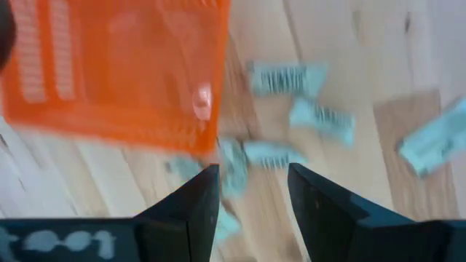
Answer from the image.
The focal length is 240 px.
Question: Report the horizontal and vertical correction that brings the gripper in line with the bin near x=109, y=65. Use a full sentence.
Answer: The alignment correction needed for the bin in the tool frame is 0.118 m to the left and 0.041 m up.

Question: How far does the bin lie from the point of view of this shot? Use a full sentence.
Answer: The bin sits 0.201 m from the camera.

